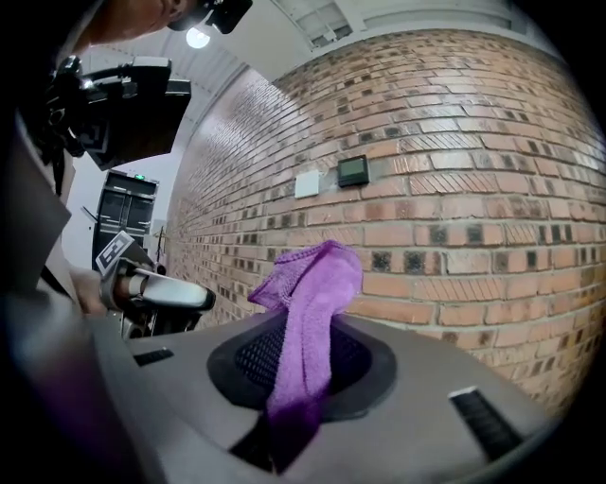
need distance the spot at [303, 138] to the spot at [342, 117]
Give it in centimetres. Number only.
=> 17.4
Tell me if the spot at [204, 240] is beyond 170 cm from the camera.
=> No
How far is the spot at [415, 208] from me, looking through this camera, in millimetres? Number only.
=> 285
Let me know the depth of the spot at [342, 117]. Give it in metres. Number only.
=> 0.422
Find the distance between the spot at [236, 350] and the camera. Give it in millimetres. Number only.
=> 49
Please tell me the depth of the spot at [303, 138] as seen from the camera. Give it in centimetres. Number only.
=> 51.6
